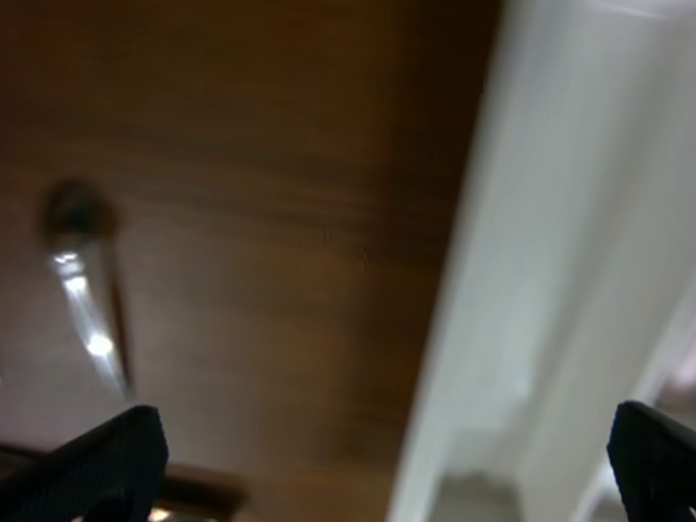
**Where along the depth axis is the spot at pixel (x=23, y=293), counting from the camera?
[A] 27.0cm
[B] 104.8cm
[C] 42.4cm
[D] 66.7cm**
A

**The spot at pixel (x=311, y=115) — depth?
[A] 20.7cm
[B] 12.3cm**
A

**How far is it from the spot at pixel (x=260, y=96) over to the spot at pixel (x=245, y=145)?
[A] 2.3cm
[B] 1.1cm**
A

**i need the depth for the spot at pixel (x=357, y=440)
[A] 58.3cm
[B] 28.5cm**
B

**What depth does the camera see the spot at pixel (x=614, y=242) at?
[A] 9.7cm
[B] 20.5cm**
B

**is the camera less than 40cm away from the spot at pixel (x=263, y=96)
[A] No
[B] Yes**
B

